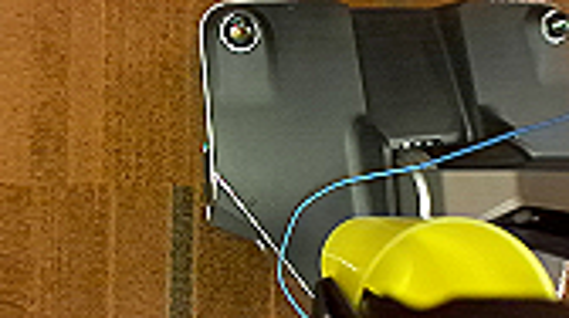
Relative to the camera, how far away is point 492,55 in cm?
50.4

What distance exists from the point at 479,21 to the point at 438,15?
64 mm

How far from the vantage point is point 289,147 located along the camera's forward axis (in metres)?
0.427

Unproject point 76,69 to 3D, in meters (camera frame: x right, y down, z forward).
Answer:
(-0.437, -0.189, 0.645)

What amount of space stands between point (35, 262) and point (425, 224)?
0.781 m

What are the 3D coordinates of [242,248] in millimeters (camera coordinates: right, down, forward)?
(-97, 206, 704)

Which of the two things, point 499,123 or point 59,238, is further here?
point 59,238

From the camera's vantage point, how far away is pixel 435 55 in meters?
0.509

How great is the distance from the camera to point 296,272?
396 millimetres

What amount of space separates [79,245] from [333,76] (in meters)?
0.619

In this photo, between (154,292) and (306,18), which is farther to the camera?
(154,292)

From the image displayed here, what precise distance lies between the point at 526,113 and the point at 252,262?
1.976ft

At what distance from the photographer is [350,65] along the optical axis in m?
0.455

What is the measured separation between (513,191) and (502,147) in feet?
0.600

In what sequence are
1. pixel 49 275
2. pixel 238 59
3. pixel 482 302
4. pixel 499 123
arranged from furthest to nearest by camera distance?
pixel 49 275, pixel 499 123, pixel 238 59, pixel 482 302

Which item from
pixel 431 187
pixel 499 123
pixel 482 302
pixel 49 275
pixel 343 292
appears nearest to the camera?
pixel 482 302

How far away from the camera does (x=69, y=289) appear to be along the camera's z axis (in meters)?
0.642

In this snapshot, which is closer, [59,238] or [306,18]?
[306,18]

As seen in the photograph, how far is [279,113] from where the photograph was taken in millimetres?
430

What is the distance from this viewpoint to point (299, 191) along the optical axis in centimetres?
41.9

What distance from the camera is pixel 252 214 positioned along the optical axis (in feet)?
1.343

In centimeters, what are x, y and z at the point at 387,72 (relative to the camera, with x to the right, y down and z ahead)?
(16.4, -13.8, 48.8)

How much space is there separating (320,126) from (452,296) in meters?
0.310
